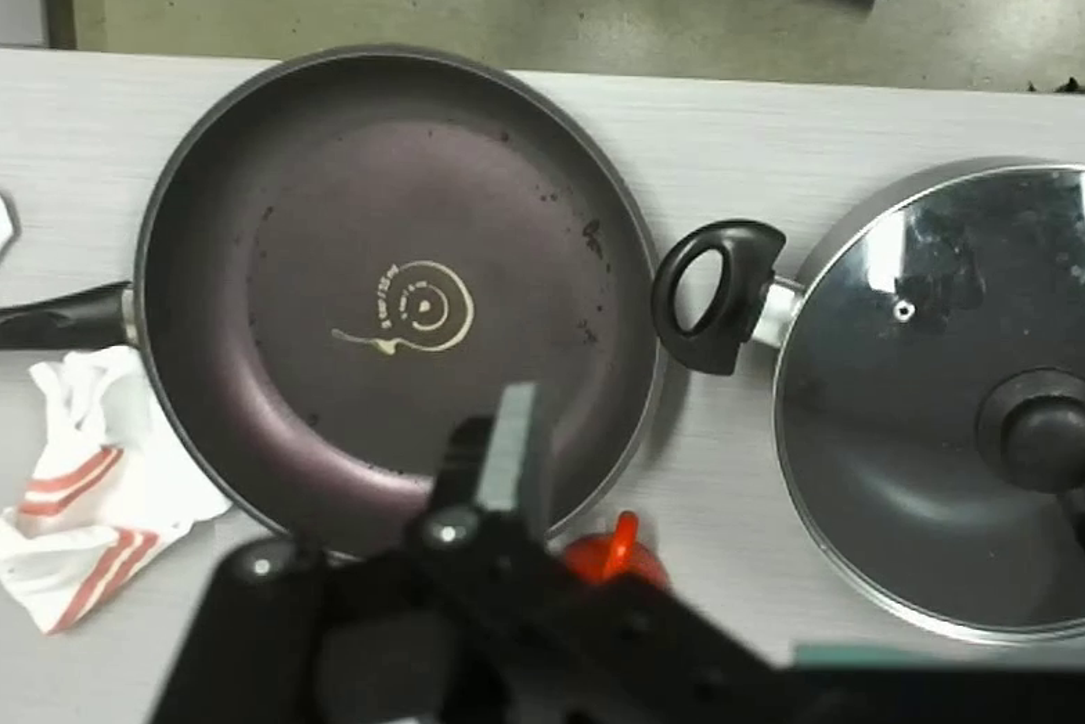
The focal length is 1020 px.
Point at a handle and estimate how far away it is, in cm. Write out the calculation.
Position in the image: (703, 346)
Opposite edges: (682, 364), (733, 221)
Size in pixels = √((733 − 682)² + (364 − 221)²) = 152 px
Real size ≈ 8.1 cm
Distance = focal length × real size ÷ size in pixels = 1020 × 8.1 ÷ 152 = 54.4 cm
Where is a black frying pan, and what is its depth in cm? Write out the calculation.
Position in the image: (395, 256)
Opposite edges: (193, 453), (343, 48)
Size in pixels = √((343 − 193)² + (453 − 48)²) = 432 px
Real size ≈ 25.1 cm
Distance = focal length × real size ÷ size in pixels = 1020 × 25.1 ÷ 432 = 59.3 cm
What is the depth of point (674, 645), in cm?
8.9
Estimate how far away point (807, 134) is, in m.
0.585
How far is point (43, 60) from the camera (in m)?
0.632
